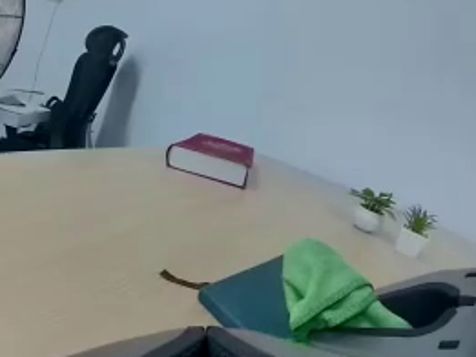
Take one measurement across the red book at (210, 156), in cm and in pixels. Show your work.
Real size ≈ 16.6 cm
Edge pixels: (172, 145), (251, 169)
Apparent size = sqrt((251 - 172)^2 + (169 - 145)^2) = 83 px
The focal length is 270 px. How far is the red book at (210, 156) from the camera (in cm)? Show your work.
Depth = focal length * real size / apparent size = 270 * 16.6 / 83 = 54.0 cm
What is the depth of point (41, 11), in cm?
171.7
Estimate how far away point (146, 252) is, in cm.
27.6
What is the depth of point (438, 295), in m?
0.133
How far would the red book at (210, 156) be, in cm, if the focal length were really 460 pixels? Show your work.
Depth = focal length * real size / apparent size = 460 * 16.6 / 83 = 92.0 cm
